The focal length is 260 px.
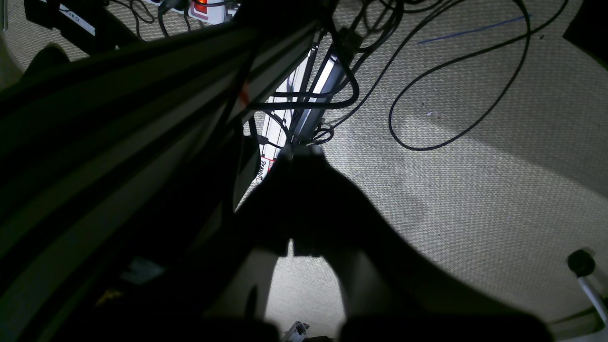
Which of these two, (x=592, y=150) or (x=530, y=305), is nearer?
(x=592, y=150)

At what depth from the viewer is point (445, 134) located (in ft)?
2.08

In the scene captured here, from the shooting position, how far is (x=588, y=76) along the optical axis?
506mm

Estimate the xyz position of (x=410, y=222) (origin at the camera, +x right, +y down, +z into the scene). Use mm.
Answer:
(329, 159, 809)

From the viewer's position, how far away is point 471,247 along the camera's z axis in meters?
0.81

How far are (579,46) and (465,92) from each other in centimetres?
19.6

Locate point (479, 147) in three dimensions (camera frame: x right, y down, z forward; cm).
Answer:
(42.7, -5.7, 63.3)

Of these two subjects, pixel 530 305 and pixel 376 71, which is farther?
pixel 530 305

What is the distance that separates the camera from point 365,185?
2.530 feet

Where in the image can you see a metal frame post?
[308, 99]

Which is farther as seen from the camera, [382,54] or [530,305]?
[530,305]

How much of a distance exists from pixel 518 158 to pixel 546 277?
1.579 ft

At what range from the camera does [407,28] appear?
1.752ft

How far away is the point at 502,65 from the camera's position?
530 mm

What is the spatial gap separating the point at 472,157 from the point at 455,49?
270mm

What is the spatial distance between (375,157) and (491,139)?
27.3cm

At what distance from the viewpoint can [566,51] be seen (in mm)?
493

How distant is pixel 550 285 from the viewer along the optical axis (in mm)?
830
